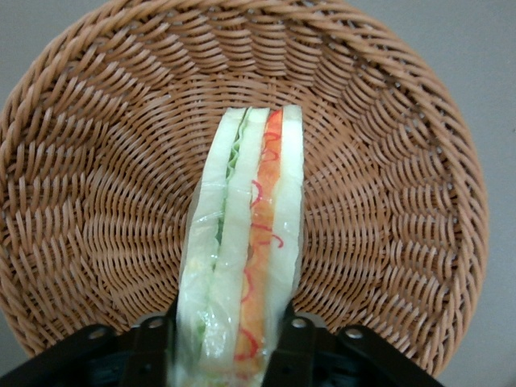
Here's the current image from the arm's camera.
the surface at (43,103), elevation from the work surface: 49 mm
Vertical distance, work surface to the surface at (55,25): 0 mm
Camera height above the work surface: 225 mm
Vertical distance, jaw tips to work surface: 73 mm
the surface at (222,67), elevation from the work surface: 16 mm
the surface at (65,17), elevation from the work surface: 0 mm
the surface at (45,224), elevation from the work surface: 30 mm
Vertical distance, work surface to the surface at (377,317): 25 mm
